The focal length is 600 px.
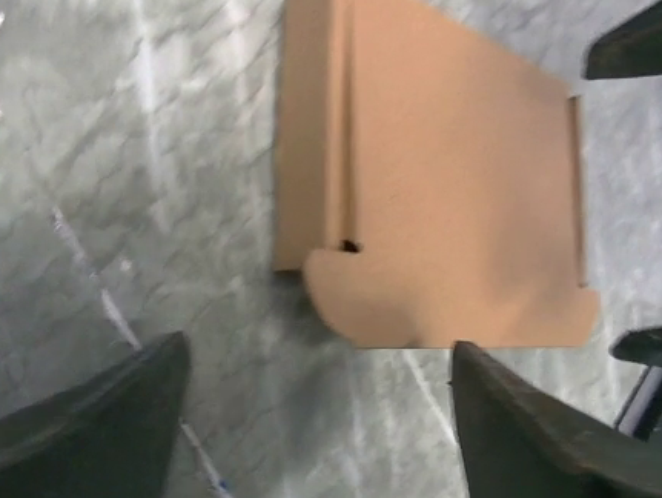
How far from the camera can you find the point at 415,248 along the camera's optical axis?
0.17 m

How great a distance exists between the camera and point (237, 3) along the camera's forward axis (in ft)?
0.58

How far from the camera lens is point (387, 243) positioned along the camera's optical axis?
16.1 centimetres

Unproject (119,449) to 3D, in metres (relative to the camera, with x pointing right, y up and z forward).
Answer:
(-0.038, -0.036, 0.106)

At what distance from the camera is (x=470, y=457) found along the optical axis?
0.408ft

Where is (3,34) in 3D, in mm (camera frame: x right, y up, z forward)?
(-72, 47, 136)

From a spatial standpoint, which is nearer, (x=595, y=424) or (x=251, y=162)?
(x=595, y=424)

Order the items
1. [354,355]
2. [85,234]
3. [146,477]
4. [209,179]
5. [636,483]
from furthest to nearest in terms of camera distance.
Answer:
[354,355], [209,179], [85,234], [146,477], [636,483]

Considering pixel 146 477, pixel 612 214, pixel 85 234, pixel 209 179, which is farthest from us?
pixel 612 214

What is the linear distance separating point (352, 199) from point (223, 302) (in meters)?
0.04

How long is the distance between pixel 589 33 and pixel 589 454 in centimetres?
29.8

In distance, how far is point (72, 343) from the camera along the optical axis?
0.14 m

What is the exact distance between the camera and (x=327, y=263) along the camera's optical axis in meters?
0.14

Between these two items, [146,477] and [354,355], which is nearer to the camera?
[146,477]

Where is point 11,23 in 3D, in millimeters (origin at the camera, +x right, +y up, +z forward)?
(-71, 50, 137)

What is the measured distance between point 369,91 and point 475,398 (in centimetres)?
8.8

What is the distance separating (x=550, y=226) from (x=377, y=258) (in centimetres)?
9.4

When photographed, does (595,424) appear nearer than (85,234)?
Yes

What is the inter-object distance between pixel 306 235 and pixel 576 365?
181mm

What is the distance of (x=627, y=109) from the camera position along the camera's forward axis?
13.50 inches

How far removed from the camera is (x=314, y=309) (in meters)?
0.18

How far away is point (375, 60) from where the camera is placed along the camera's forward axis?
0.17m

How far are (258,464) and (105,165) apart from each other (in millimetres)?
90
